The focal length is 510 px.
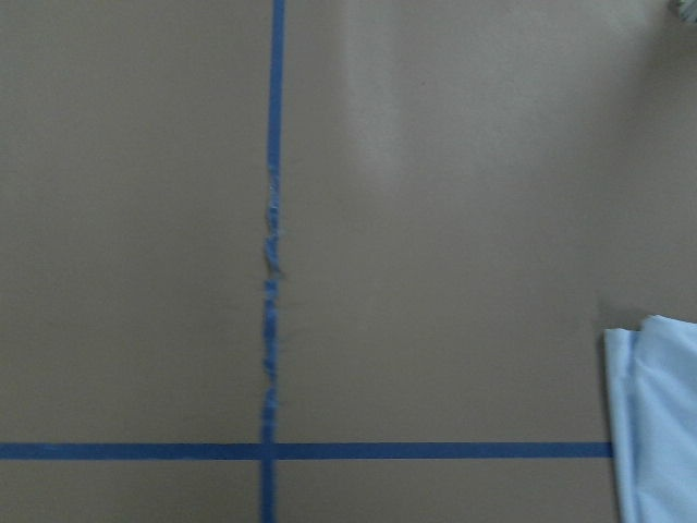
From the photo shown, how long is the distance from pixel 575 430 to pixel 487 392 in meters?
0.067

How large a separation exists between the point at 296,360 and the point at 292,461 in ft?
0.213

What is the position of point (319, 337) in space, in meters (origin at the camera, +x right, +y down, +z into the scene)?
(-0.020, 0.051, 0.353)

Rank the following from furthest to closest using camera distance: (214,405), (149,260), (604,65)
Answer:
(604,65) > (149,260) > (214,405)

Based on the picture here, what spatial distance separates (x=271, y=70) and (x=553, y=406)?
1.095 ft

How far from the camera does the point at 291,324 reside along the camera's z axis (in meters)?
0.354

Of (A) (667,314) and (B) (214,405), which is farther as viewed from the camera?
(A) (667,314)

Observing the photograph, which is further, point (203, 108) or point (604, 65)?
point (604, 65)

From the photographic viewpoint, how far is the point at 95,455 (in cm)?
31.9

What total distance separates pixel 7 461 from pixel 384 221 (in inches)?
11.57

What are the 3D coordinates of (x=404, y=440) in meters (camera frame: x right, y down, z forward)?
(0.037, 0.118, 0.340)

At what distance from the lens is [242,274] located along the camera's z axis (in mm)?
360

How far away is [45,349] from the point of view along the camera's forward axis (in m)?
0.333

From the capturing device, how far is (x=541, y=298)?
379 millimetres

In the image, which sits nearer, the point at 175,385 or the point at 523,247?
the point at 175,385

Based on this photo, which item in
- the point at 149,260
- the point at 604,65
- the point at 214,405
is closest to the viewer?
the point at 214,405

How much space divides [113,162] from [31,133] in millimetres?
65

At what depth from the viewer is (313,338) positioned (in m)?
0.353

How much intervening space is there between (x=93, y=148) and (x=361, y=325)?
0.775 feet

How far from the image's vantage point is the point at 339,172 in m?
0.390

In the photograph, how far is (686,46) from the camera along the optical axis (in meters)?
0.462

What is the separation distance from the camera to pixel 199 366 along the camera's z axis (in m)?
0.340

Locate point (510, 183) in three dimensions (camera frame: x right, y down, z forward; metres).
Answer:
(0.128, -0.064, 0.403)
